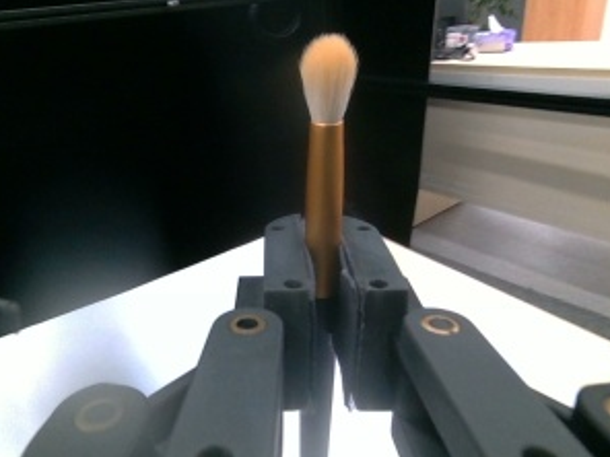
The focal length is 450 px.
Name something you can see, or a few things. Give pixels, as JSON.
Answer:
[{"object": "makeup brush", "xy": [322, 165]}]

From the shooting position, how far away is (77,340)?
18.35 inches

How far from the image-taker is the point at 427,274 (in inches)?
22.31

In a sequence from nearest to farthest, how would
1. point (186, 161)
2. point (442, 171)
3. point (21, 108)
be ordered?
point (21, 108)
point (186, 161)
point (442, 171)

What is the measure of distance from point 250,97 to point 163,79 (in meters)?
0.26

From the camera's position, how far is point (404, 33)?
1.22 m

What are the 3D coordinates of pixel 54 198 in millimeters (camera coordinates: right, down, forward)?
(-604, -72, 1040)

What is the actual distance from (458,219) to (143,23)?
5.087 ft

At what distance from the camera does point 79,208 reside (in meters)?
1.08

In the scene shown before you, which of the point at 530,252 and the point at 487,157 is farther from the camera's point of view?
the point at 530,252

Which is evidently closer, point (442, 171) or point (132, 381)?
point (132, 381)

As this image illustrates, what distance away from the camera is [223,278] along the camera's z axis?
55.5cm

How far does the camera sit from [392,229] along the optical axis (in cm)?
148.1

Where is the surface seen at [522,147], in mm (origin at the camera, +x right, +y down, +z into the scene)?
(682, -257, 1448)

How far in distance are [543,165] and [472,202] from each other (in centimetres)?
28.8

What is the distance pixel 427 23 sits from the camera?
1.19m

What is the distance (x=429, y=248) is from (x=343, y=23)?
3.216ft

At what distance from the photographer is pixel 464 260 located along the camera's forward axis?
1763 mm
